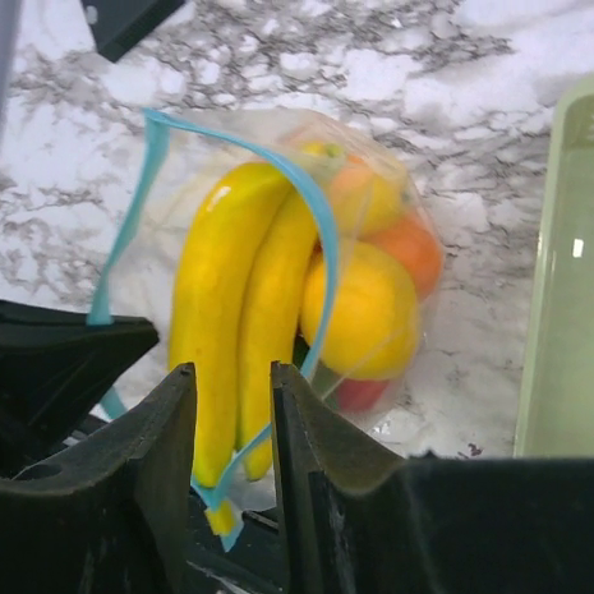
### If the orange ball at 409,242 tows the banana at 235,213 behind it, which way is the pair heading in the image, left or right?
right

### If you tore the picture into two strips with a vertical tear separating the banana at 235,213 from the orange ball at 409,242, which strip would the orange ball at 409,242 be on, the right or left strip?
right

